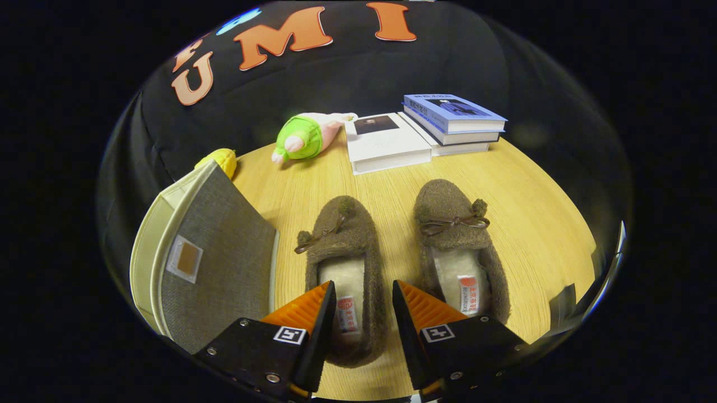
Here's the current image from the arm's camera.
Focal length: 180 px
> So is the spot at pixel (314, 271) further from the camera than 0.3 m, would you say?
No
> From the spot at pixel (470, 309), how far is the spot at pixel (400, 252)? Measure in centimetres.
11.8
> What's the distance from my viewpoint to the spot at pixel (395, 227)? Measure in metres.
0.244
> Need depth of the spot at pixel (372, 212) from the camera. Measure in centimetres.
27.1
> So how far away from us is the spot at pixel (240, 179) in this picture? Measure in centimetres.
44.0
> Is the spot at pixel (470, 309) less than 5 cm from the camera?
No
